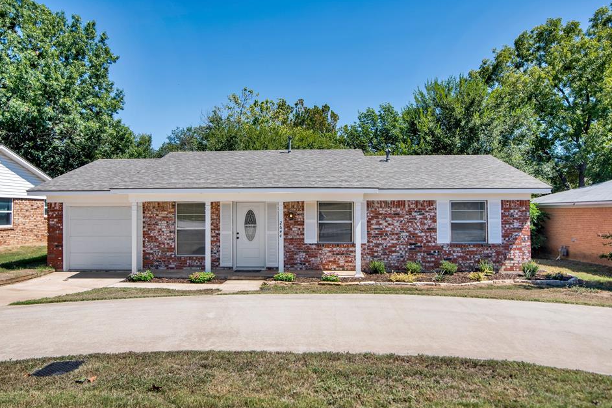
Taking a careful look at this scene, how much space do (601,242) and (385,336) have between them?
1323 centimetres

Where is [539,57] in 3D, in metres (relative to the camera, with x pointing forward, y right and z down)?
(34.75, 19.34, -12.14)

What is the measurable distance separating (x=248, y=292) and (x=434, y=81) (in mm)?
19712

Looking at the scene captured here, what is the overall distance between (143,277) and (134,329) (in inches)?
214

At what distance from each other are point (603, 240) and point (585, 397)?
13700 millimetres

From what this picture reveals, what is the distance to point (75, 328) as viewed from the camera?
703 centimetres

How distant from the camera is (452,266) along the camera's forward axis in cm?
1273

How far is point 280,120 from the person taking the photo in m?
42.6

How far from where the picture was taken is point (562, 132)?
29296 mm

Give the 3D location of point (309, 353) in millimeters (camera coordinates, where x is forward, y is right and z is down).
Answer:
(5662, 47, 2032)

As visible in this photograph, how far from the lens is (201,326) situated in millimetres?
7112

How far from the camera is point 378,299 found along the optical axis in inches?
366

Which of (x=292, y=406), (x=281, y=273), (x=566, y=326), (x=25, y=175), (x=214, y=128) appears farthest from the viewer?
(x=214, y=128)

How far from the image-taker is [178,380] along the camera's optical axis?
4780 mm

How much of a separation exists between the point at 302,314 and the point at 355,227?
18.4ft

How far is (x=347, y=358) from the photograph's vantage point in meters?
5.46

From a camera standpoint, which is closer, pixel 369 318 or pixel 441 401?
pixel 441 401

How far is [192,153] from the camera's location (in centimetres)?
1751

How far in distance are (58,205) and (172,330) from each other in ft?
31.5

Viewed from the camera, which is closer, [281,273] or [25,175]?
[281,273]

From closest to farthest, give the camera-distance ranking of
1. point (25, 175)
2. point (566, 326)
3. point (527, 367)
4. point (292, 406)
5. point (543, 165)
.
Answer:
point (292, 406), point (527, 367), point (566, 326), point (25, 175), point (543, 165)

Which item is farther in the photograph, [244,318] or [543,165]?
[543,165]

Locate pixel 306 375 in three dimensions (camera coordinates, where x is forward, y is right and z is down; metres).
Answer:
(4.90, 0.01, 2.02)
